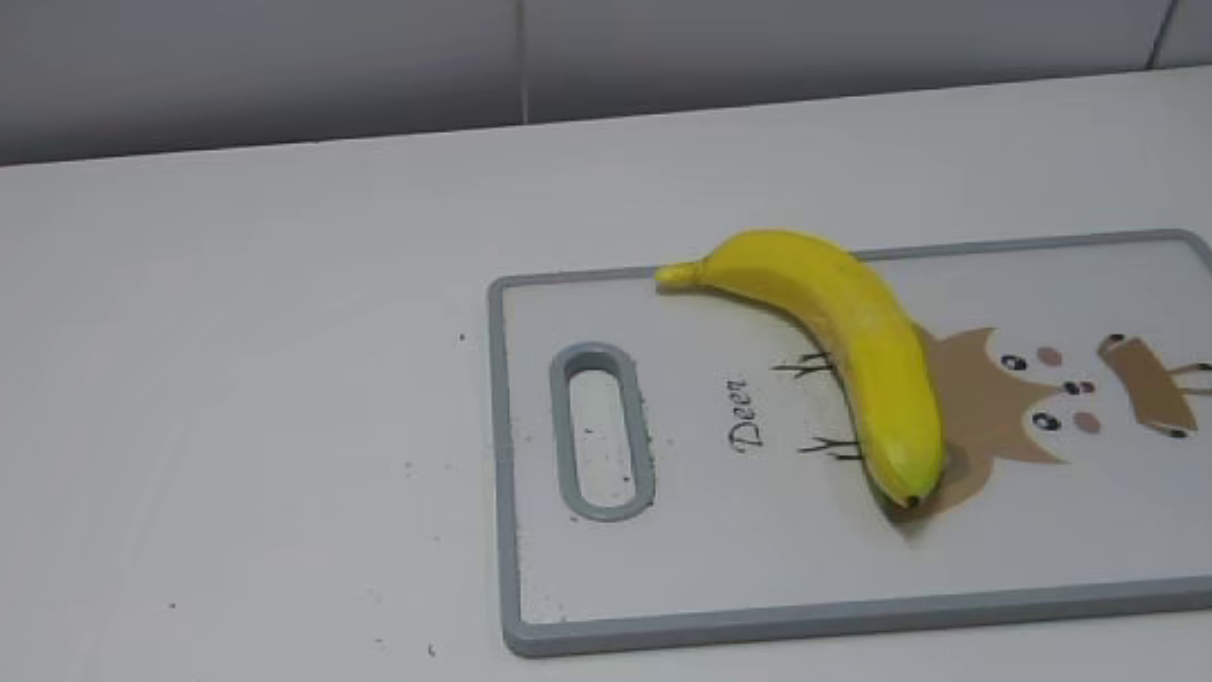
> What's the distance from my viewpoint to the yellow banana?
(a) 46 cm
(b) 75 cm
a
